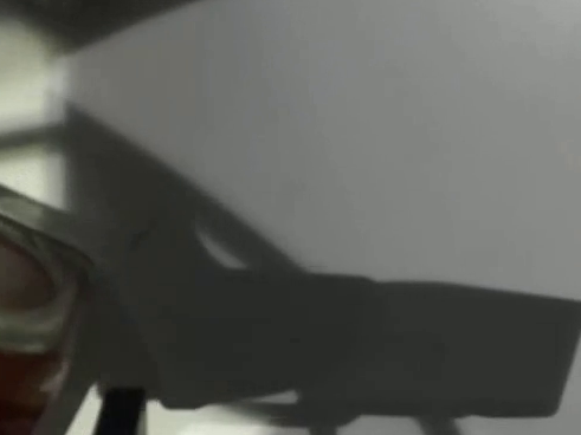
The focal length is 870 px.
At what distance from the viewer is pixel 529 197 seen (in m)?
0.171

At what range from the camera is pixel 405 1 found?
6.05 inches

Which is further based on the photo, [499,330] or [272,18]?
[499,330]

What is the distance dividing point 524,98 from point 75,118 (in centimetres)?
8.1

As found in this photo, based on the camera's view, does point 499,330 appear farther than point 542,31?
Yes

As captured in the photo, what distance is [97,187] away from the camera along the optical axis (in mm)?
162

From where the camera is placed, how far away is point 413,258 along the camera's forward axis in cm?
17.4

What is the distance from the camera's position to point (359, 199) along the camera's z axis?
0.550ft

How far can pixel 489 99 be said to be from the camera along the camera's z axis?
162 mm

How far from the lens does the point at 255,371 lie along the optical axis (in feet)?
0.596

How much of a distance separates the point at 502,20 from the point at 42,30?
0.259 ft

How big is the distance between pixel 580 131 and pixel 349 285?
5.1cm

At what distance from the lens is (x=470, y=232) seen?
173 millimetres

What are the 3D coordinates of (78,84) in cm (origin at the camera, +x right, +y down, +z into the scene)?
(-3.8, -2.3, 15.4)

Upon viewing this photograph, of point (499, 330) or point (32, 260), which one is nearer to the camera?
point (32, 260)

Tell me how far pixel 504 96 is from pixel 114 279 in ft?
0.266

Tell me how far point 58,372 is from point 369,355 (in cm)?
7.1

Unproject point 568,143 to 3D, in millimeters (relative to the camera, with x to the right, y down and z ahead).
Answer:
(51, -13, 167)

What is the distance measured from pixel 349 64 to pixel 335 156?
0.056ft

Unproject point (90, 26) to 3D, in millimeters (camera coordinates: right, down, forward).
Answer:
(-34, -33, 150)

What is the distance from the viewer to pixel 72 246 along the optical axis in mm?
163
